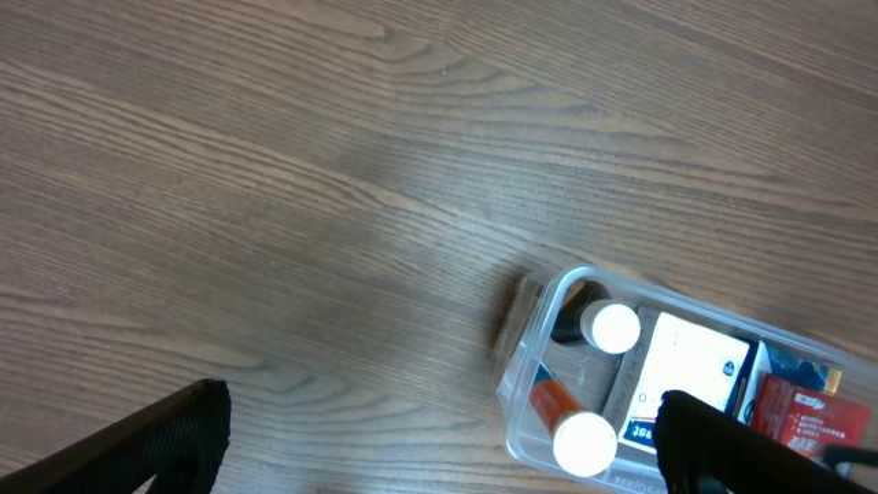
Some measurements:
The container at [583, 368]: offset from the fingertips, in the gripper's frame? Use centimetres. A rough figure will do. Using the gripper's own axes, the move from the fingertips to the container at [583, 368] is 12 cm to the right, 19 cm down and 23 cm forward.
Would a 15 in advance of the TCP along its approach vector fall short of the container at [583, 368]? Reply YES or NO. NO
